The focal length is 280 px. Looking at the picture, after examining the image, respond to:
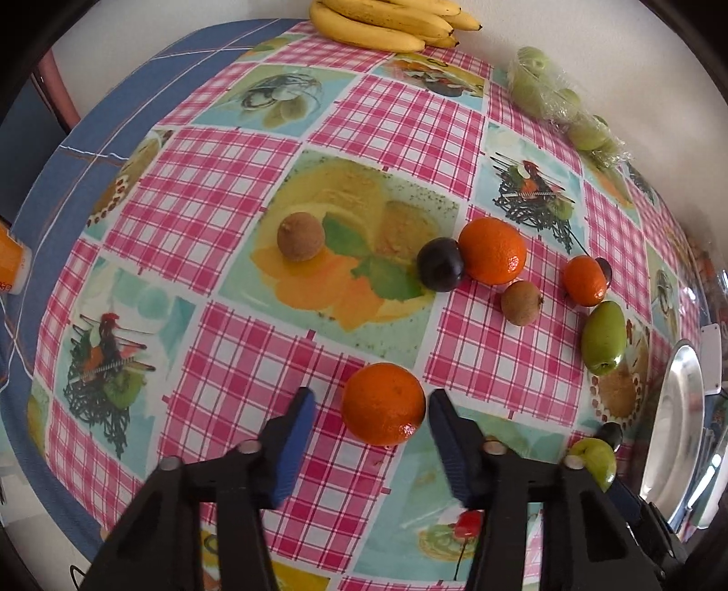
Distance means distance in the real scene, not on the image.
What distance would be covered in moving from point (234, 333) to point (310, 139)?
0.14 metres

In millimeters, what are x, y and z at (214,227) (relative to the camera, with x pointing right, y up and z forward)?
(-93, 55, 143)

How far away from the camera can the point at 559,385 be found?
14.8 centimetres

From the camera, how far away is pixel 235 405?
123 mm

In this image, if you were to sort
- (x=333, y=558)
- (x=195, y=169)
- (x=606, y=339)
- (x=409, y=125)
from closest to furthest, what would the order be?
(x=333, y=558) < (x=606, y=339) < (x=195, y=169) < (x=409, y=125)

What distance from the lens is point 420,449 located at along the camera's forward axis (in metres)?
0.13

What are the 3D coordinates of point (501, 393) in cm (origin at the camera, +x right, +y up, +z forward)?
(7.5, -4.2, 14.2)

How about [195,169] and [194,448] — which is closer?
[194,448]

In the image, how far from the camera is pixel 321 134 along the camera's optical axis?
0.17m

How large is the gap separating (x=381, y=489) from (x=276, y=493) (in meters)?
0.08

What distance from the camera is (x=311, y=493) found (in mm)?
118

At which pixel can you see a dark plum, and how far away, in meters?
[440,265], 0.132 meters

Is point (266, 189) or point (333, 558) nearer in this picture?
point (333, 558)

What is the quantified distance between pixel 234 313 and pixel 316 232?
0.195 feet

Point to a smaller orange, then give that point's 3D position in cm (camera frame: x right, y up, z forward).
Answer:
[585,280], at (14.0, 2.6, 13.9)

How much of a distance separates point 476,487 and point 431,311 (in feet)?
0.32

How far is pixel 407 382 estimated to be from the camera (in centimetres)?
11.2

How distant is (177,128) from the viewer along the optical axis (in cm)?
15.6

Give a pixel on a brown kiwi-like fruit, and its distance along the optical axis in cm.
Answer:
[300,237], 12.8 cm

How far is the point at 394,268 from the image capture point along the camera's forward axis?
0.15 metres

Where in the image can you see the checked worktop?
(255, 355)
